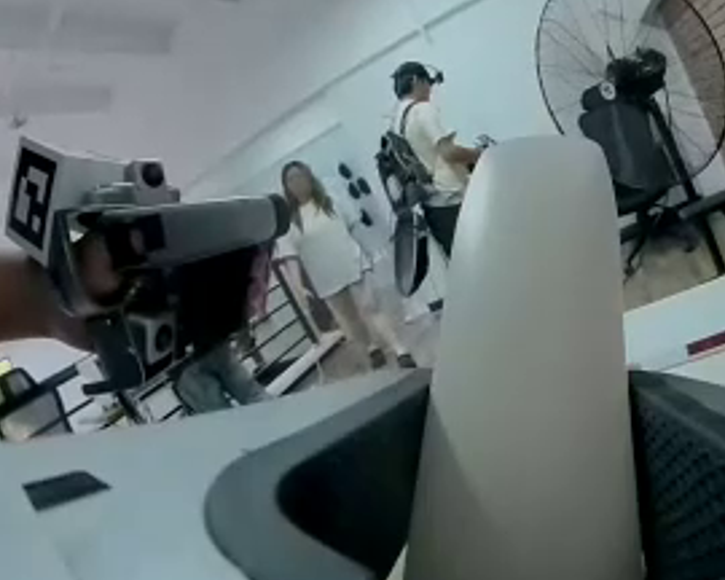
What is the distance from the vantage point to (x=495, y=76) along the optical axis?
8.528 feet

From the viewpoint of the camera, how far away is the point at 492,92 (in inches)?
104.85

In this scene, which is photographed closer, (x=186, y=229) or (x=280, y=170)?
(x=186, y=229)

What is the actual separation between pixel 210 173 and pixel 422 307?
2.716 metres

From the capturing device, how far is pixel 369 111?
3.288m

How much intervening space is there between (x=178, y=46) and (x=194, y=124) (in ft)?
2.849

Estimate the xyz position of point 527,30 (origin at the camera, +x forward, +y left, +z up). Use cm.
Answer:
(233.1, -105.8, 182.2)

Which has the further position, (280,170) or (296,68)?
(280,170)

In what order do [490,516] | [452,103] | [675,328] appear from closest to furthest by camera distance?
[490,516], [675,328], [452,103]

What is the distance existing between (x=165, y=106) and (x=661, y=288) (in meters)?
5.217

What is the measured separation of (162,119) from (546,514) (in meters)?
5.560

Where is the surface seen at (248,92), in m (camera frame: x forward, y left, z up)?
(3.875, 1.211, 1.824)

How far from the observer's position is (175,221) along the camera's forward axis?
22.9 cm

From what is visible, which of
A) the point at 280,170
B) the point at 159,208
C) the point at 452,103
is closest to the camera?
the point at 159,208

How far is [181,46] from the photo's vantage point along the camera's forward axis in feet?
13.542

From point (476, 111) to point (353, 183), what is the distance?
133.0 centimetres

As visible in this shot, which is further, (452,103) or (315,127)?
(315,127)

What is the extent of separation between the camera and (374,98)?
126.37 inches

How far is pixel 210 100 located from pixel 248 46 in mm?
771

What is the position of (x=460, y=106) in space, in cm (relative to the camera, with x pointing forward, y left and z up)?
(284.2, -67.9, 138.3)

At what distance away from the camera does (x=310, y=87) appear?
11.422 ft

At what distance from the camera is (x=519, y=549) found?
0.079 m

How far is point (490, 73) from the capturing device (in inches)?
102.88
